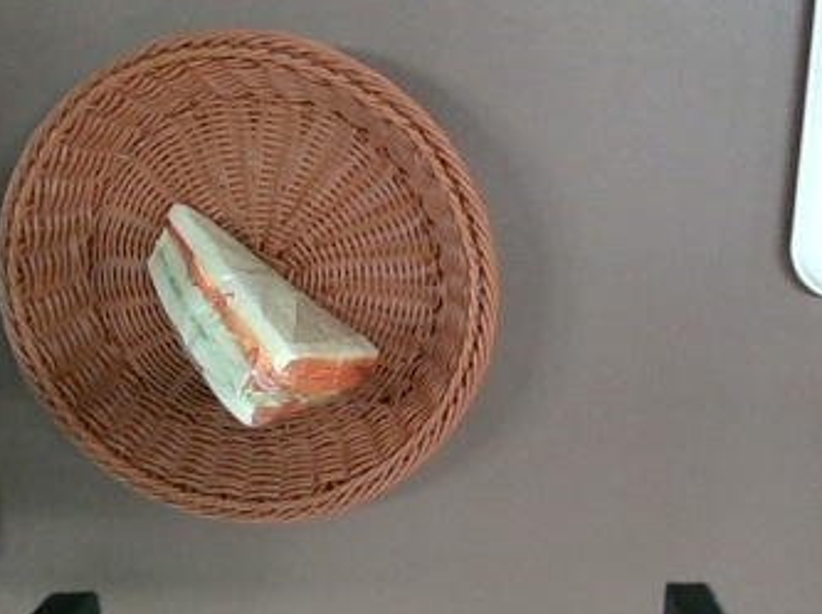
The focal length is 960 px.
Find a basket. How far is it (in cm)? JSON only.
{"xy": [257, 129], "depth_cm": 57.6}
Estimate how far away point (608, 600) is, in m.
0.660
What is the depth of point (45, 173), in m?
0.550
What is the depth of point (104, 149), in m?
0.568
